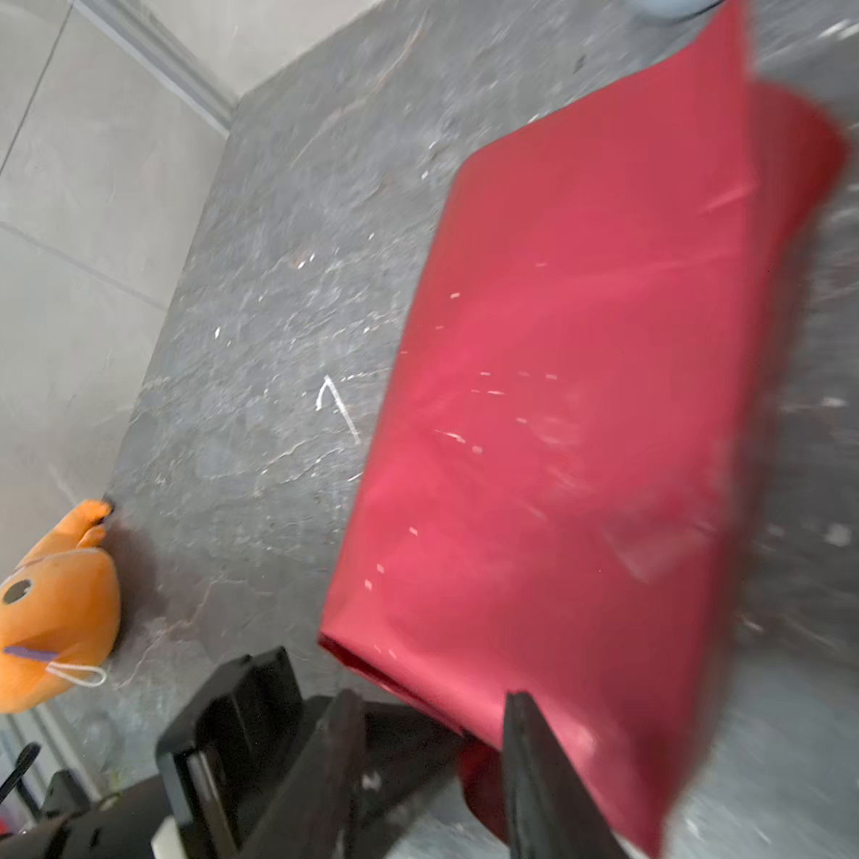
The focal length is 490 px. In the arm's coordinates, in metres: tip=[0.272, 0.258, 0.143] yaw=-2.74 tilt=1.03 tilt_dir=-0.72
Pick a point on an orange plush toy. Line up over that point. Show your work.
Orange plush toy: pixel (43, 615)
Spot straight below the gripper: (627, 684)
Gap right in the image ≈ -0.424 m
Gap up in the image ≈ 0.043 m
Image right, in the arm's axes = (cos(yaw), sin(yaw)) = (cos(-2.74), sin(-2.74)) = (-0.920, -0.391)
Image up, in the arm's axes = (-sin(yaw), cos(yaw)) = (0.391, -0.920)
Move = gap right × image right + gap up × image up = -0.424 × (-0.920, -0.391) + 0.043 × (0.391, -0.920) = (0.407, 0.126) m
Target = tip + move = (0.272, 0.258) + (0.407, 0.126) = (0.679, 0.384) m
Distance to move = √(0.407² + 0.126²) = 0.426 m
Lined up to begin with (within 0.02 m)? 0.426 ≥ 0.02, so no
